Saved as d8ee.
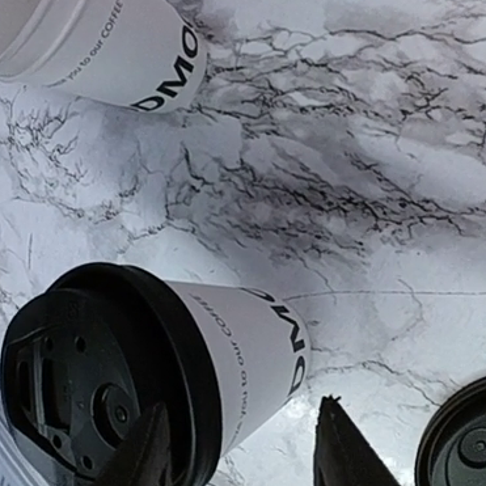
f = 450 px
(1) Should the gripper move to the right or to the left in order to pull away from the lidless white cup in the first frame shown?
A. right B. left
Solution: A
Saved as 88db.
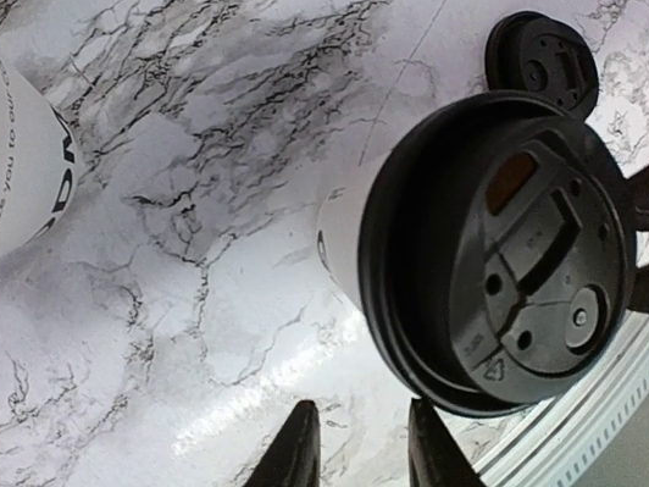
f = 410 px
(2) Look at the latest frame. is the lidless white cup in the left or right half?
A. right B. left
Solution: B
